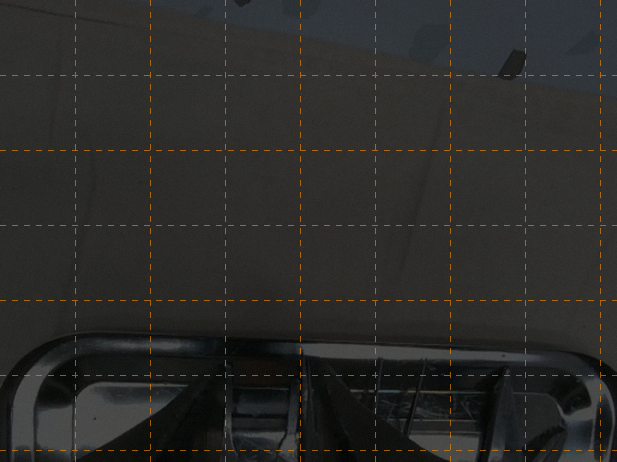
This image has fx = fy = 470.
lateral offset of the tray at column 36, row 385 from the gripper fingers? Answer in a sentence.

I need to move sideways to line up with the tray at column 36, row 385, and the move is 87 millimetres to the left.

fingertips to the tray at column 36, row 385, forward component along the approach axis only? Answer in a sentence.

Only counting the approach direction, the tray at column 36, row 385 is forward of the fingertip plane by 8 millimetres.

